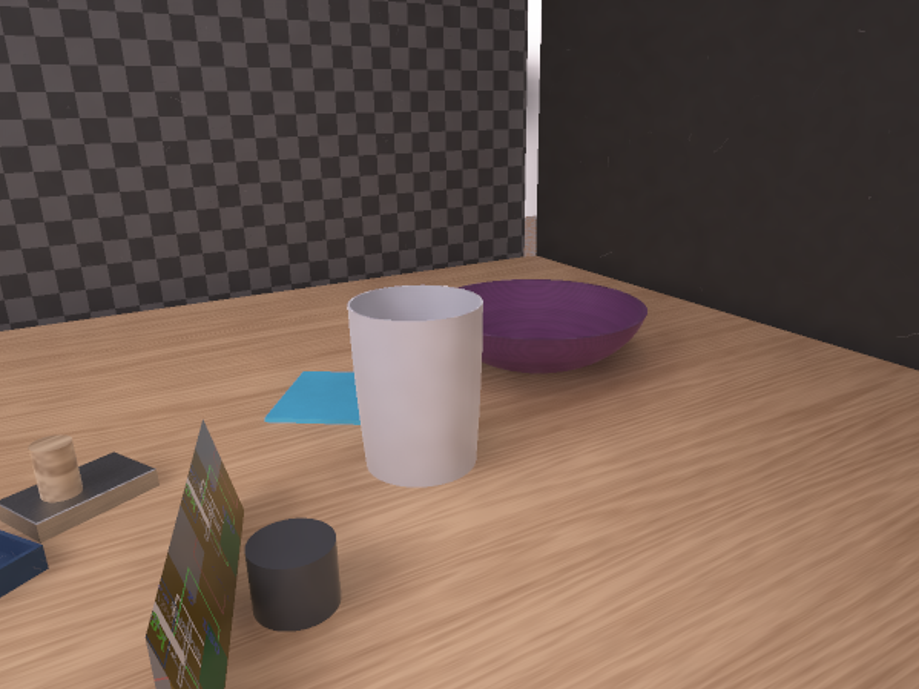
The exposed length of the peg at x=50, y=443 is 2.7 centimeters.
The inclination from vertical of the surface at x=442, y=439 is 4°.
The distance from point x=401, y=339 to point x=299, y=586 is 12.5 centimeters.
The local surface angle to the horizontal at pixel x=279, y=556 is 0°.
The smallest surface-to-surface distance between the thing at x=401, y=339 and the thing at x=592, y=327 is 7.0 centimeters.
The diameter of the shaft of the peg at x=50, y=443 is 1.8 centimeters.
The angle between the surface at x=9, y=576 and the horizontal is 90°.
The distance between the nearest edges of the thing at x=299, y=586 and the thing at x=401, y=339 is 7.8 centimeters.
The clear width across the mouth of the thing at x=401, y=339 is 6.7 centimeters.
